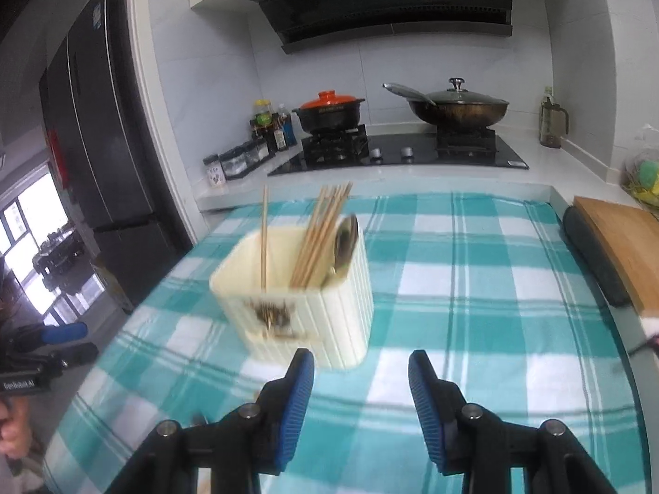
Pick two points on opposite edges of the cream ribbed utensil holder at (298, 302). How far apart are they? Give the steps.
Physical size ≈ 17.2 cm
Edge pixels: (284, 363), (298, 226)
Size in pixels = √((298 - 284)² + (363 - 226)²) = 138 px
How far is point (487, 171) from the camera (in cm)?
61.3
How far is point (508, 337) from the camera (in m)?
0.319
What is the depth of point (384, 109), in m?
1.027
